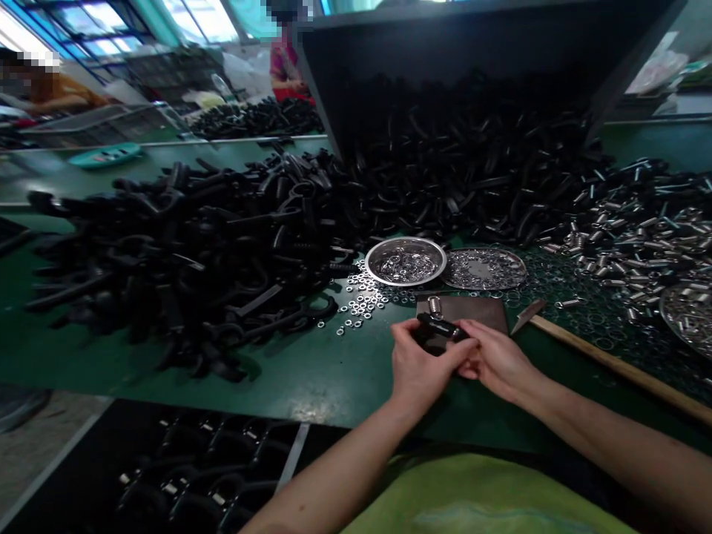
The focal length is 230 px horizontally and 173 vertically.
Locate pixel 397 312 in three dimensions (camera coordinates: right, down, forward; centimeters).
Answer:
(7.9, 11.3, 42.4)

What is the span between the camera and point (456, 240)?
1.691ft

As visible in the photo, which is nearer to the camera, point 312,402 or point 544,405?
point 544,405

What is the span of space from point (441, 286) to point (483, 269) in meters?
0.103

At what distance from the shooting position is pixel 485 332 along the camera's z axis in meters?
0.261

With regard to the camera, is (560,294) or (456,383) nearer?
(456,383)

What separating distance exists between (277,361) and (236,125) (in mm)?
1703

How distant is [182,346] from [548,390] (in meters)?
0.540

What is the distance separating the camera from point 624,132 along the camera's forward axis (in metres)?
0.747

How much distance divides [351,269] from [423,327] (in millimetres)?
270

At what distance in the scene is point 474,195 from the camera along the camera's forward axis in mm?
479

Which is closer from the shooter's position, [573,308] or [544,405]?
[544,405]

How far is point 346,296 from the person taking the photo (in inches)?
18.84

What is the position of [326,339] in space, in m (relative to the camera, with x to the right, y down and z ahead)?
(-0.048, 0.171, 0.426)

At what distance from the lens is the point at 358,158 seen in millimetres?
621

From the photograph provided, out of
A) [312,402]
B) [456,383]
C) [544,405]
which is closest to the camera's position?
[544,405]

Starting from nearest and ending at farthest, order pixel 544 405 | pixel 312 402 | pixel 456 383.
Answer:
pixel 544 405
pixel 456 383
pixel 312 402

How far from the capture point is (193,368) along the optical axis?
17.43 inches

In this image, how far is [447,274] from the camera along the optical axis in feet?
1.488

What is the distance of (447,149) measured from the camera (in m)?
0.557

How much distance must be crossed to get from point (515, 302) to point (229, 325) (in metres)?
0.511

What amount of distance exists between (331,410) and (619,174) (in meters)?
0.768

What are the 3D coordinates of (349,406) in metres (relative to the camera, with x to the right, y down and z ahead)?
(-0.006, 0.265, 0.339)
